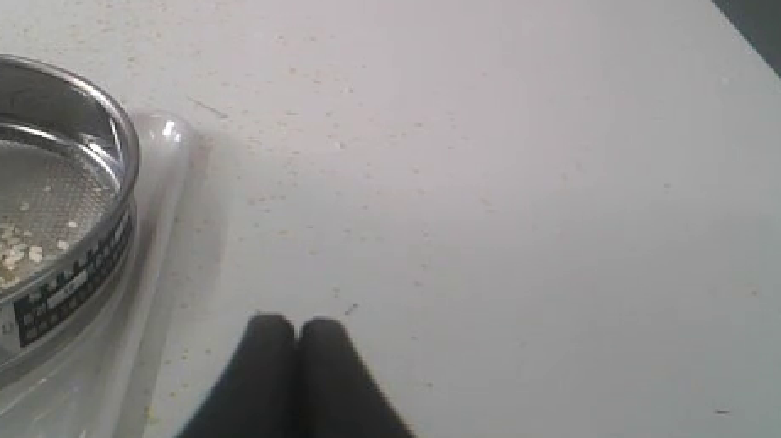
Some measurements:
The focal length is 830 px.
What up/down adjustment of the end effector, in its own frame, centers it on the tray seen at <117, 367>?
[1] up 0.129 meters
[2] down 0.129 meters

[2] down 0.129 meters

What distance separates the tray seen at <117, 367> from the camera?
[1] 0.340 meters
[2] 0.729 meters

[1] 0.340 meters

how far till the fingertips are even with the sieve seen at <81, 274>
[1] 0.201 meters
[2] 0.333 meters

[1] 0.201 meters

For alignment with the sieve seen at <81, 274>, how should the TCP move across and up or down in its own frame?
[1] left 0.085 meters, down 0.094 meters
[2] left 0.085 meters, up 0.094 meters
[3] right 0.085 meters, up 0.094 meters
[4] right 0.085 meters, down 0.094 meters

[1] left 0.085 meters, down 0.094 meters

